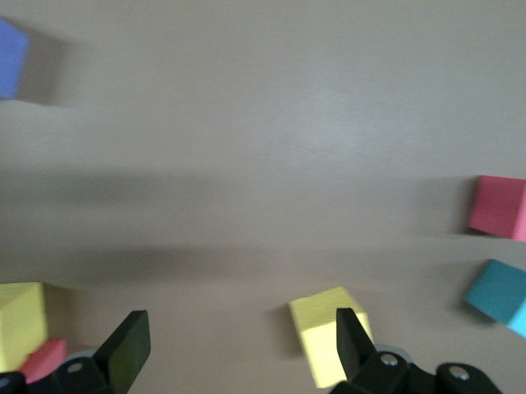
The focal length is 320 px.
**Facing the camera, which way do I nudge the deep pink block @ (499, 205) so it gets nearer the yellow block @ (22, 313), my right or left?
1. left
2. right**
2.

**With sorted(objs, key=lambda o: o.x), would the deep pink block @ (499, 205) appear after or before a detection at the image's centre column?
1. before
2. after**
2.

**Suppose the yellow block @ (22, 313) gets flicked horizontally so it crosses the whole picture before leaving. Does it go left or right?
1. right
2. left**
1.

